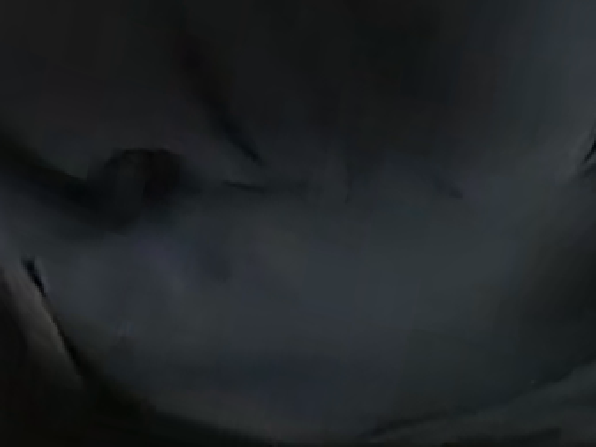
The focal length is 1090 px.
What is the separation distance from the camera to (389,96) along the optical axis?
0.25 meters

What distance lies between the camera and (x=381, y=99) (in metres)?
0.25

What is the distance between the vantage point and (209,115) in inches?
10.18

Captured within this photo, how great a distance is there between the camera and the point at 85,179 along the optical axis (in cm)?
27.5
